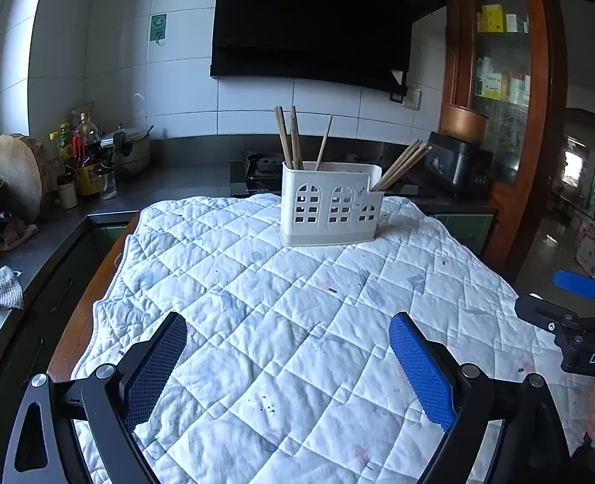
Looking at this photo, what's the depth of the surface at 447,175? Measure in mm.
979 mm.
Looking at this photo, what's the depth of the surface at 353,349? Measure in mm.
293 mm.
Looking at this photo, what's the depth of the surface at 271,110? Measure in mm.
1076 mm.
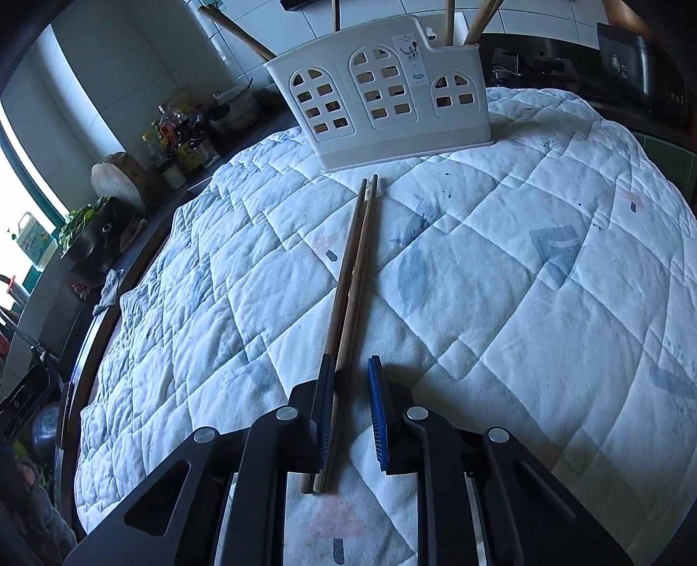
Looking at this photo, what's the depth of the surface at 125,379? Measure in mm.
211 mm.
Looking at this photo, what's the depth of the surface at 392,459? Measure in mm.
67 mm.
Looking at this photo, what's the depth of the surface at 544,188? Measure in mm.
154 mm.
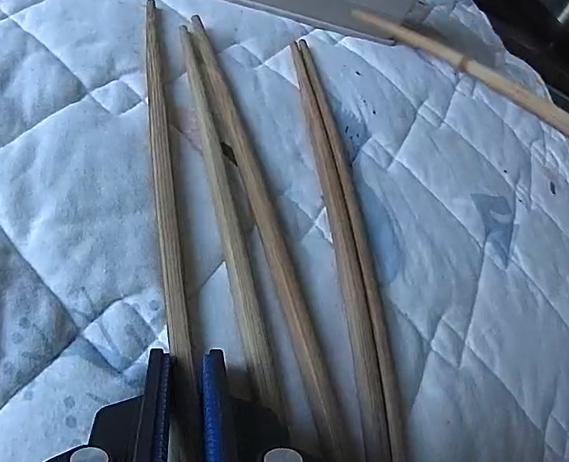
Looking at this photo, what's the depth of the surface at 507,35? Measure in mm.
656 mm.
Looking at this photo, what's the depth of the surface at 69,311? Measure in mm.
119 mm.
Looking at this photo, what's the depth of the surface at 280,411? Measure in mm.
128 mm.
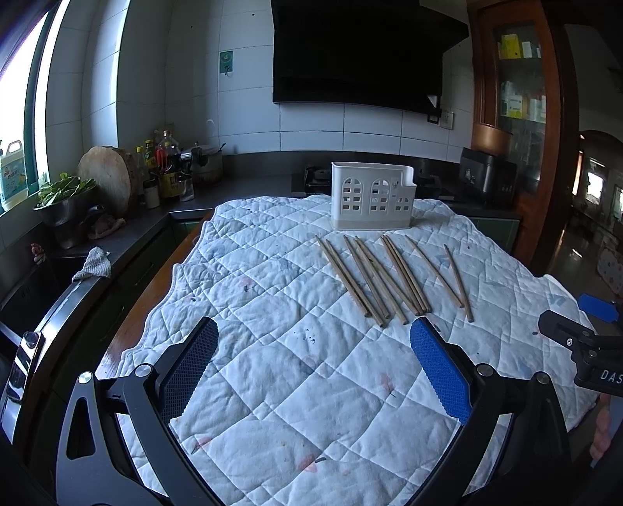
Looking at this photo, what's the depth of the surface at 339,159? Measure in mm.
1189 mm.
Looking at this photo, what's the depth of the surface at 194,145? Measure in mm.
1091 mm.
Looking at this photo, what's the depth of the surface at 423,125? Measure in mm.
1128 mm.
